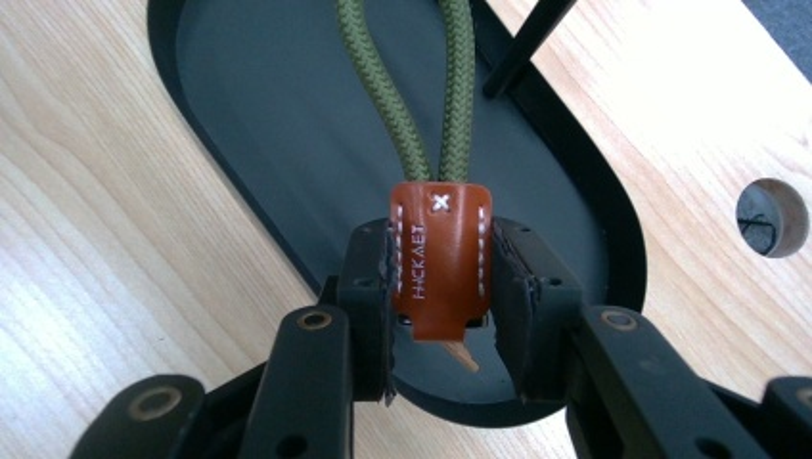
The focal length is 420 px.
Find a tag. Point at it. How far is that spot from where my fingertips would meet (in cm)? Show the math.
Where the fingertips would meet: at (438, 253), depth ≈ 11.2 cm
Tag: at (437, 209), depth ≈ 8.2 cm
Forward = object depth - fingertip depth = 8.2 - 11.2 = -3.0 cm
Right of the fingertips ≈ -0.3 cm
Down from the fingertips ≈ -1.0 cm
Distance = √(forward² + right² + down²) = √((-3.0)² + (-0.3)² + (-1.0)²) = 3.2 cm
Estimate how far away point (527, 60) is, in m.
0.20
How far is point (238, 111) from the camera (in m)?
0.22
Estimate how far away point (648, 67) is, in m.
0.25
